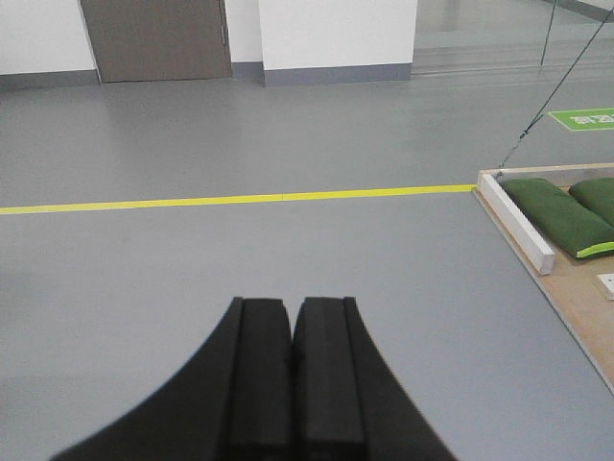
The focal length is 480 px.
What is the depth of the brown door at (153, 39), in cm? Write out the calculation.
True span ≈ 91.7 cm
Opposite edges: (91, 41), (228, 37)
Span in pixels = √((228 − 91)² + (41 − 37)²) = 137 px
Depth = focal length × true span / span in pixels = 480 × 91.7 / 137 = 321.3 cm
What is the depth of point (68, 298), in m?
1.46
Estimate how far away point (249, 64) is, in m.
3.30
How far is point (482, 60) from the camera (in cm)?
323.5
